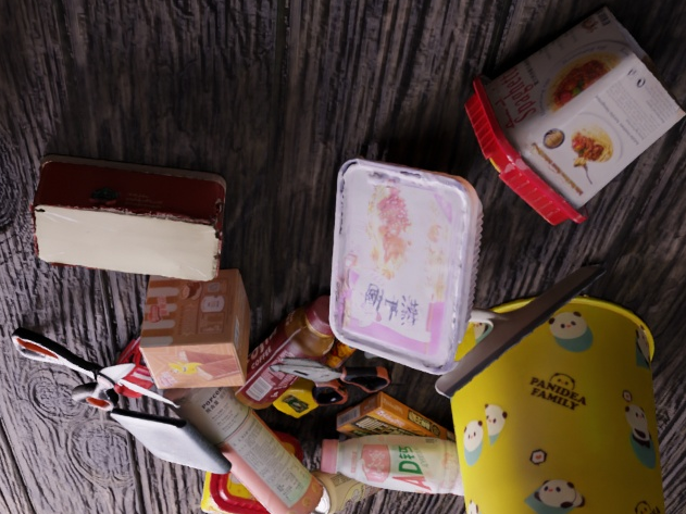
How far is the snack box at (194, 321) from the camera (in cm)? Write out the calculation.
Edge pixels: (220, 269), (220, 387)
Real size ~ 11.9 cm
Apparent size = 387 - 269 = 118 px
Focal length ~ 1000 px
Distance = focal length * real size / apparent size = 1000 * 11.9 / 118 = 100.8 cm
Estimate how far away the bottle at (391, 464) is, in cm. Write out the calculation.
Edge pixels: (320, 457), (459, 468)
Real size ~ 16.8 cm
Apparent size = sqrt((459 - 320)**2 + (468 - 457)**2) = 139 px
Distance = focal length * real size / apparent size = 1000 * 16.8 / 139 = 120.9 cm
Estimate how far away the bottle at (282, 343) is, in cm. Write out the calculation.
Edge pixels: (236, 398), (328, 310)
Real size ~ 13.6 cm
Apparent size = sqrt((328 - 236)**2 + (398 - 310)**2) = 127 px
Distance = focal length * real size / apparent size = 1000 * 13.6 / 127 = 107.1 cm
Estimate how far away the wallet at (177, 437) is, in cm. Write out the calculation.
Edge pixels: (110, 412), (230, 469)
Real size ~ 14.9 cm
Apparent size = sqrt((230 - 110)**2 + (469 - 412)**2) = 133 px
Distance = focal length * real size / apparent size = 1000 * 14.9 / 133 = 112.0 cm
